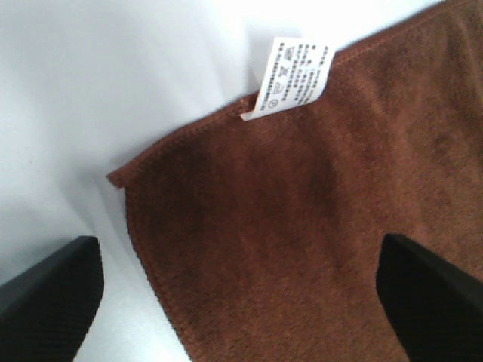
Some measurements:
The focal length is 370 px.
lateral correction for the small white tag at (294, 82) = right
the small white tag at (294, 82) forward separation from fingertips along the approach axis (metres) = 0.028
gripper-frame vertical shift to the small white tag at (294, 82) (metres) = 0.053 up
